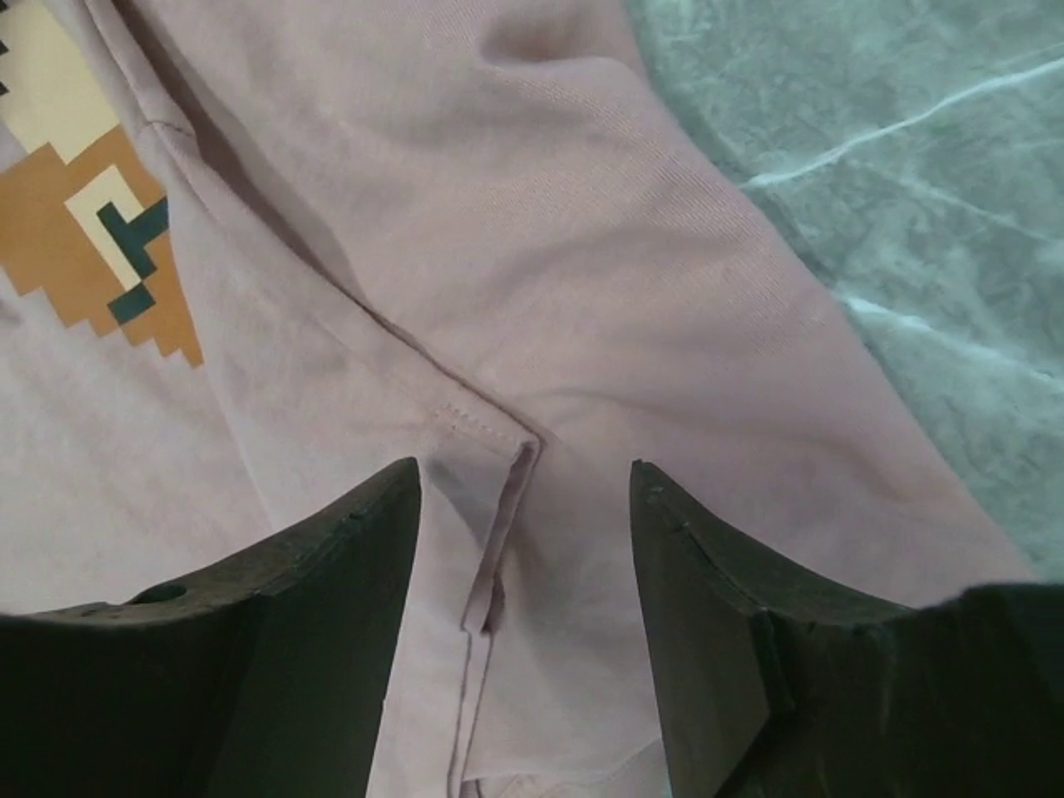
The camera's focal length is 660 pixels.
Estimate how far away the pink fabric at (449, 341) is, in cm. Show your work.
Real size ≈ 14.2 cm
Edges: (229, 430), (760, 217)
Size in pixels = √((760 − 229)² + (430 − 217)²) = 572 px
Distance from the camera = focal length × real size / size in pixels = 660 × 14.2 / 572 = 16.4 cm
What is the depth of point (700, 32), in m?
0.149
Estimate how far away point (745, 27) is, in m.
0.148
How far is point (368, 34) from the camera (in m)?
0.150
